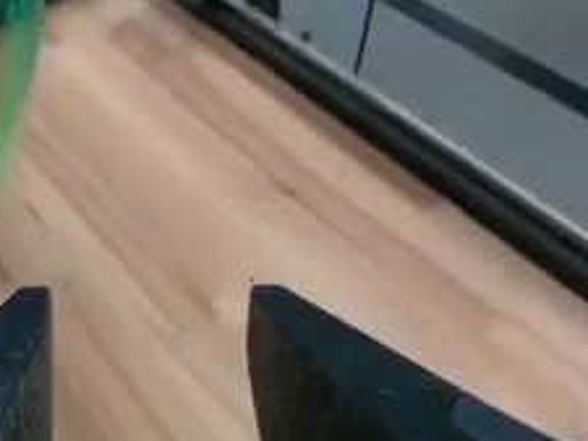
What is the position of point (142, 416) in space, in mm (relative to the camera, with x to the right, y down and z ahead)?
(-79, 102, 444)

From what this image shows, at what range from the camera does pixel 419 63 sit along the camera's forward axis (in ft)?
6.730

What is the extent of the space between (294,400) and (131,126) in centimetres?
51.9

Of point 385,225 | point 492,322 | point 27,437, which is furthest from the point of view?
point 385,225

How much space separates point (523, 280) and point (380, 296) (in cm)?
7.8

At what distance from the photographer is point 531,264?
1.710 feet

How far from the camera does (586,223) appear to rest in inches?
68.31

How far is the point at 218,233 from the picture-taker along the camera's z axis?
528 millimetres

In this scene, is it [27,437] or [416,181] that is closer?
[27,437]

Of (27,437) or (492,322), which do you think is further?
(492,322)

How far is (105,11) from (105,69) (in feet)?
0.253

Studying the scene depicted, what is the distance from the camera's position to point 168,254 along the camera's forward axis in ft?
1.689

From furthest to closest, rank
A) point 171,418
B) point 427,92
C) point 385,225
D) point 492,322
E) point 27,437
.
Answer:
point 427,92
point 385,225
point 492,322
point 171,418
point 27,437

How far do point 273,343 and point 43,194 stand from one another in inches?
18.77

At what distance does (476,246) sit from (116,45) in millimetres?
308

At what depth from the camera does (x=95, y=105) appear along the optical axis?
0.606 m

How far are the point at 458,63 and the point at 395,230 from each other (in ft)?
5.217

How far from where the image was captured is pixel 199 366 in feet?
1.524

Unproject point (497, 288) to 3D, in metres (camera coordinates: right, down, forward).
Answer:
(0.106, 0.036, 0.508)

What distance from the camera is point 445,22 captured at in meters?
2.154

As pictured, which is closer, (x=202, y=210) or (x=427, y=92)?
(x=202, y=210)

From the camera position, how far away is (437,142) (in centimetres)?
56.7

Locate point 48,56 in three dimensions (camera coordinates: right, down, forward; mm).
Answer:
(-191, -130, 644)
